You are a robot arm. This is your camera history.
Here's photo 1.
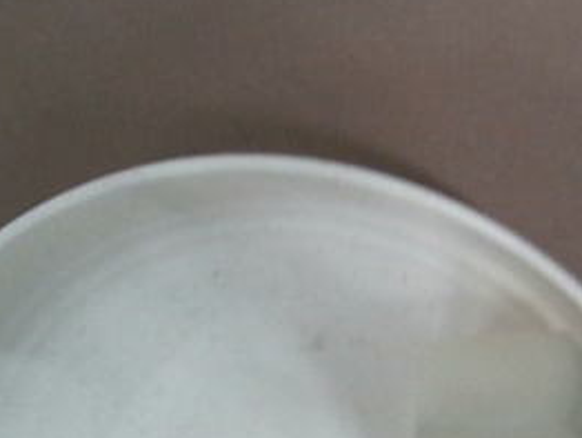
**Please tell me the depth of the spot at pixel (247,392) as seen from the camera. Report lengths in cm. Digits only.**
20.7

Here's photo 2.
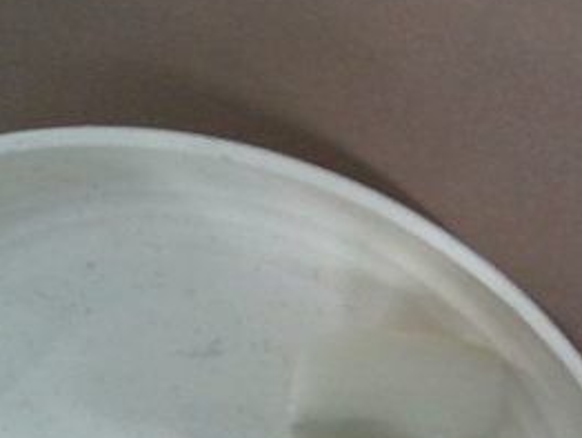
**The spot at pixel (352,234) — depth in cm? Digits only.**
15.8

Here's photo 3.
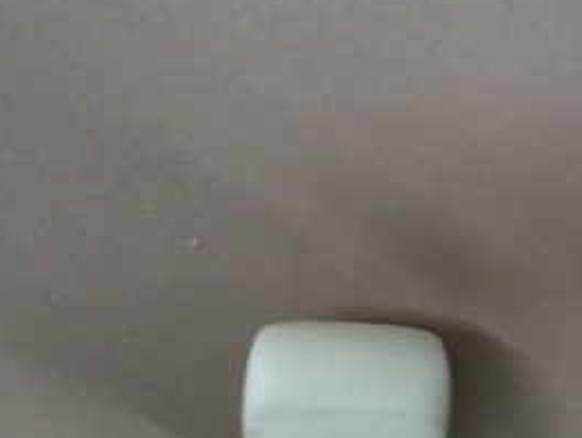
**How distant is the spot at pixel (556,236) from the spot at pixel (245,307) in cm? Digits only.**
6.3

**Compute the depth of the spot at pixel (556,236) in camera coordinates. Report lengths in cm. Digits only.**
15.5

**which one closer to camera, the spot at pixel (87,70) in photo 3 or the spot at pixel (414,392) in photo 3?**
spot at pixel (414,392) in photo 3

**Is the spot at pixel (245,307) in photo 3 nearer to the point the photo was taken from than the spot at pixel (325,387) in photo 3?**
no

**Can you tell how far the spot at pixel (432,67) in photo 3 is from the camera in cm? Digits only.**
15.6

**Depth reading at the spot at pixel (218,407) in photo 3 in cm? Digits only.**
18.2

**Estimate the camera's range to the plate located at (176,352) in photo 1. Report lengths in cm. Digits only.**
20.9

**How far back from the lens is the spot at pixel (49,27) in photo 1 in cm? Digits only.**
20.9

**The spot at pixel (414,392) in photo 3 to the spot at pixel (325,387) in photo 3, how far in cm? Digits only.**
1.5

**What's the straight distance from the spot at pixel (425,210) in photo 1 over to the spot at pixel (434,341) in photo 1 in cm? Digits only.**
3.3

